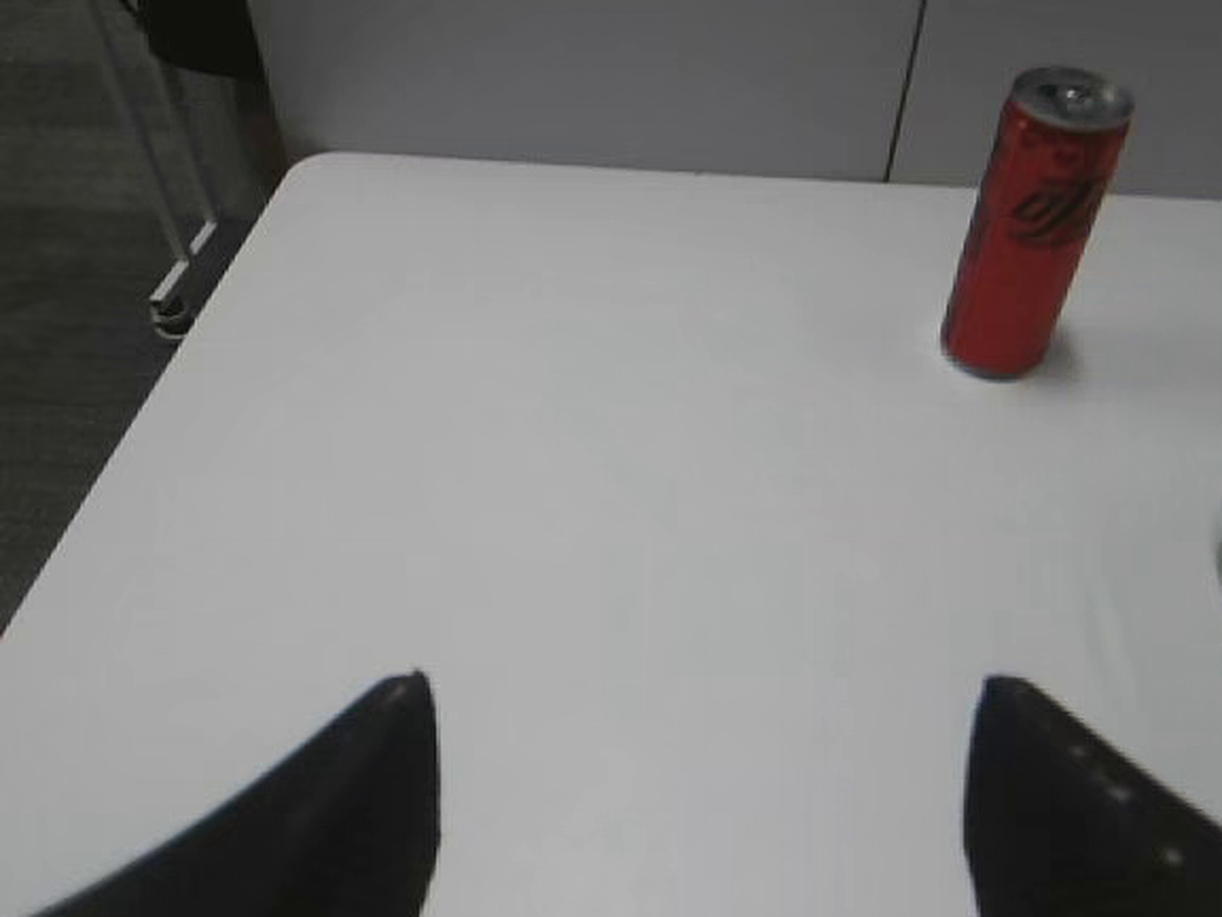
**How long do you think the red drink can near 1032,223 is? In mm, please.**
It's about 148 millimetres long.

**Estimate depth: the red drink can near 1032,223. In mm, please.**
Depth: 476 millimetres.

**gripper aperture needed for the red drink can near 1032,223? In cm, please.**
5 centimetres, roughly.

